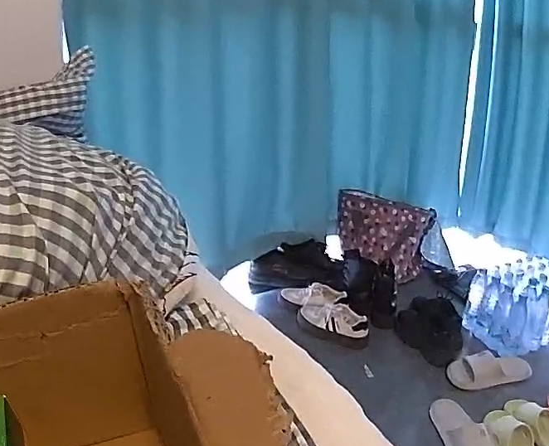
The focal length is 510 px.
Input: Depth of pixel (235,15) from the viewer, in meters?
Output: About 1.49 m.
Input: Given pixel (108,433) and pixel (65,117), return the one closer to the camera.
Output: pixel (108,433)
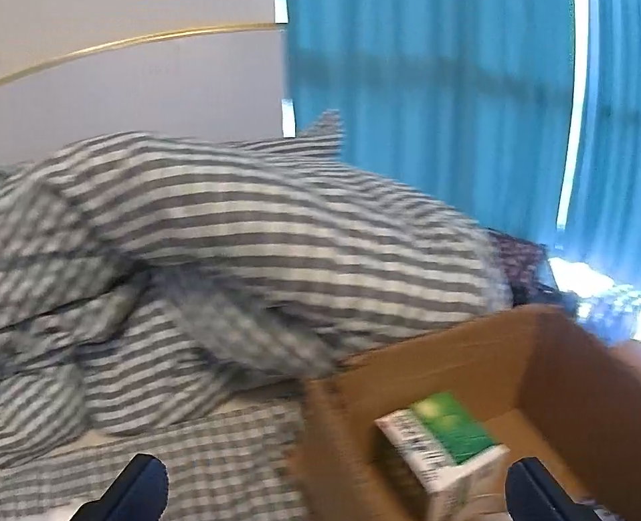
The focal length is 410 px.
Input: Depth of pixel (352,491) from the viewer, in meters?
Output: About 0.23 m.
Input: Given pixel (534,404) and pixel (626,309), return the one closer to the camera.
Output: pixel (534,404)
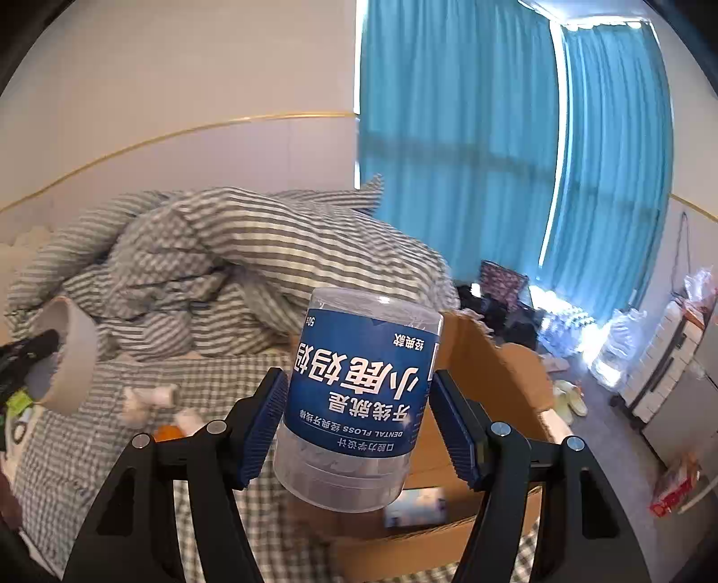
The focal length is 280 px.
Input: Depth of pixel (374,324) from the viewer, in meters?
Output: About 0.09 m.
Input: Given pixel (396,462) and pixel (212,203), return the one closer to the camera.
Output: pixel (396,462)
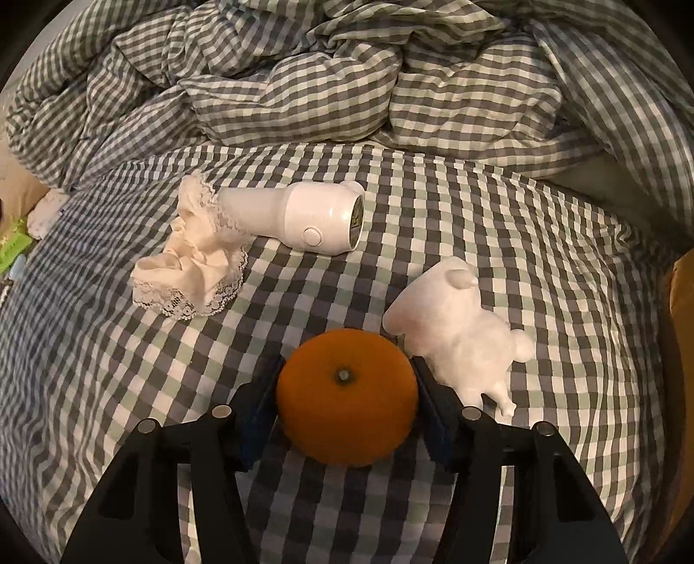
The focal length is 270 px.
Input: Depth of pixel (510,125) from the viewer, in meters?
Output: About 0.18 m.
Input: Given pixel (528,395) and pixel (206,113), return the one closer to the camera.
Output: pixel (528,395)
